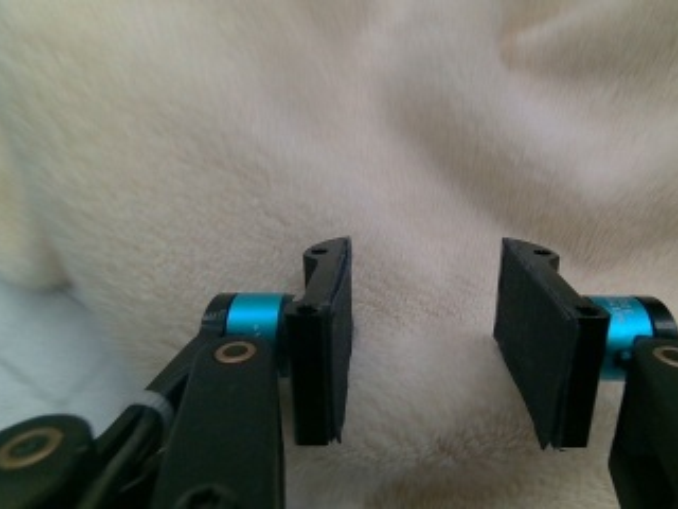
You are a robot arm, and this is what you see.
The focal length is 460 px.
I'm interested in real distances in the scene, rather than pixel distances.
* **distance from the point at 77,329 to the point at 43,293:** 0.6 inches
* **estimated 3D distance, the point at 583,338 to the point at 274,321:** 2.0 inches
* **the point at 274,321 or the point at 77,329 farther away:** the point at 77,329
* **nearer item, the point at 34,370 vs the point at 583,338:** the point at 583,338
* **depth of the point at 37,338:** 4.6 inches
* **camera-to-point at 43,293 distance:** 4.8 inches
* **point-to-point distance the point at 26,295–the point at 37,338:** 0.5 inches
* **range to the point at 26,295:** 4.8 inches
